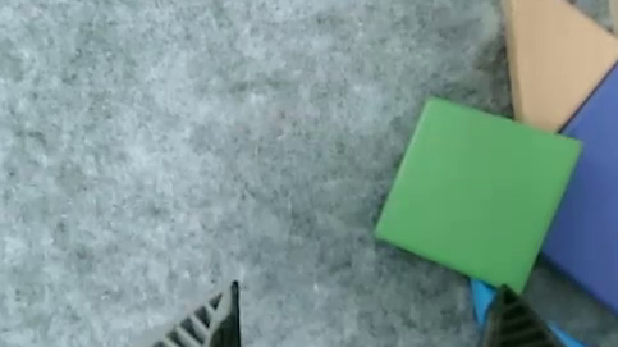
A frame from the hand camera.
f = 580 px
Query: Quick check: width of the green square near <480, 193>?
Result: approximately 3.5 cm
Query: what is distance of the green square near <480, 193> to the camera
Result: approximately 12.7 cm
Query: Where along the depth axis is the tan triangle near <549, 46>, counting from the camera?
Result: approximately 13.3 cm
